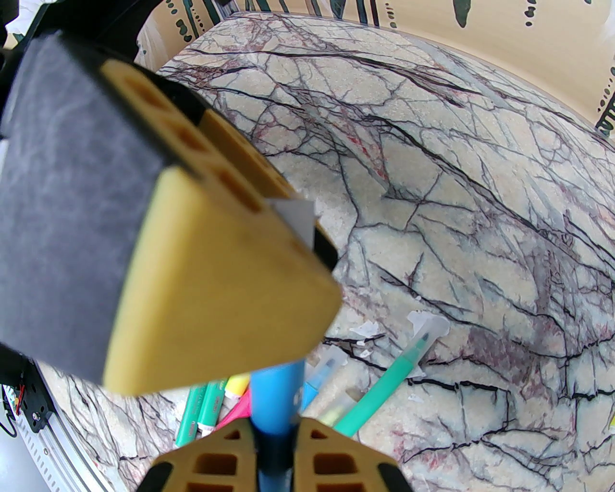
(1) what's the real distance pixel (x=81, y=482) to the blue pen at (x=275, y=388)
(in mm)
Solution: Around 372 mm, point to point.
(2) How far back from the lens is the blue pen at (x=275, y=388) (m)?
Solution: The blue pen at (x=275, y=388) sits about 0.071 m away.
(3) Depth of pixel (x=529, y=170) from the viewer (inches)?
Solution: Around 9.7 in.
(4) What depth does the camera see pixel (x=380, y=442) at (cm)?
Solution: Around 20.0 cm.
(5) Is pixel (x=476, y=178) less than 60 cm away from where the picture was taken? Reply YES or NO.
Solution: YES.
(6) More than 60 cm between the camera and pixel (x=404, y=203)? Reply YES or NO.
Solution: NO.
